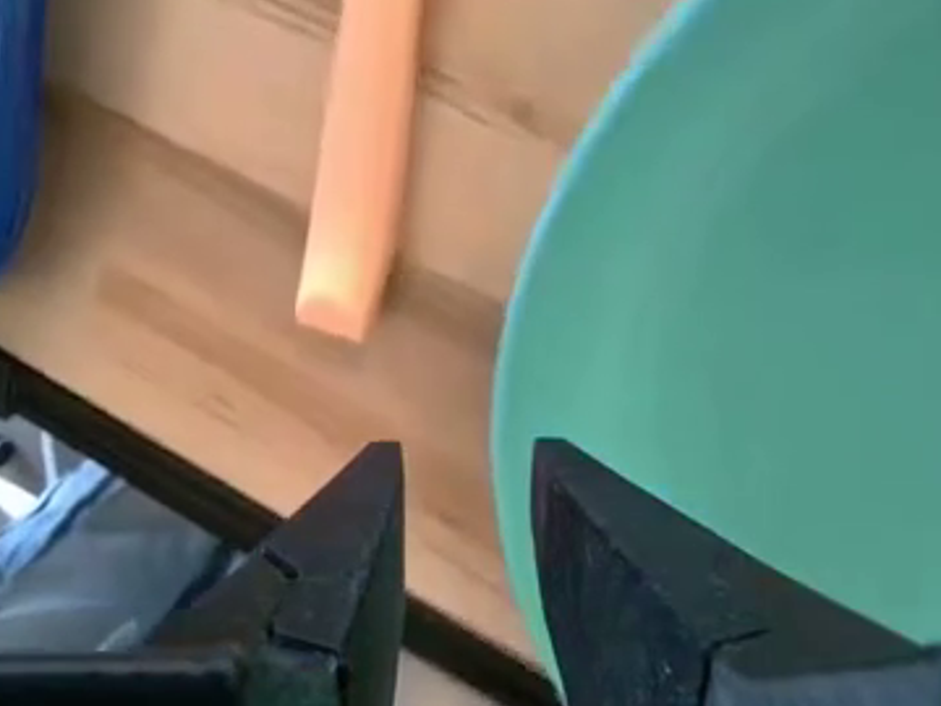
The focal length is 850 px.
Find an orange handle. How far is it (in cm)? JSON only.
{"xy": [375, 50], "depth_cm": 17.5}
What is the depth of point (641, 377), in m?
0.18
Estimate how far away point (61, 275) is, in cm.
24.8
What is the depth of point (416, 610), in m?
0.25
